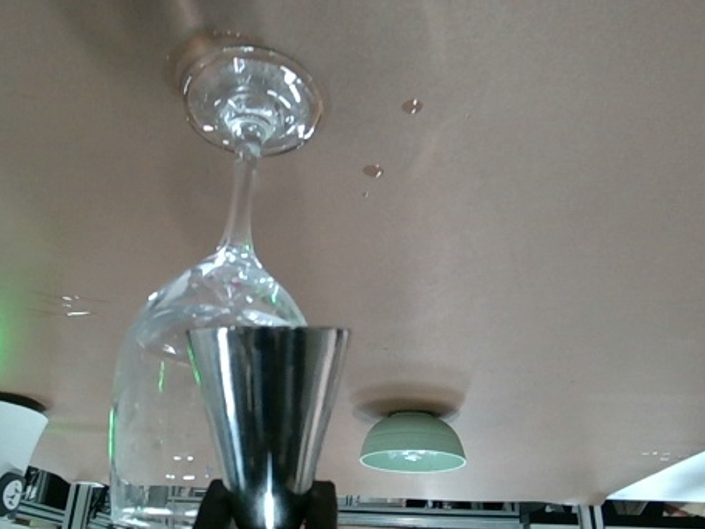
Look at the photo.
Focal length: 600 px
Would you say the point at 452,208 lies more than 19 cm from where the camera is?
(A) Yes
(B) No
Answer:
A
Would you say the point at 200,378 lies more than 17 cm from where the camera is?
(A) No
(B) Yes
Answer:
A
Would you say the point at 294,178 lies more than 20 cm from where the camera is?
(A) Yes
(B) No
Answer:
A
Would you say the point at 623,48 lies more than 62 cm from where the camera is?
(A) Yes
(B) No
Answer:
B
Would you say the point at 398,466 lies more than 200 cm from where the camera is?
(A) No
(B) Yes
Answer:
A
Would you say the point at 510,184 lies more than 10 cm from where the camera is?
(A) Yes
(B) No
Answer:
A
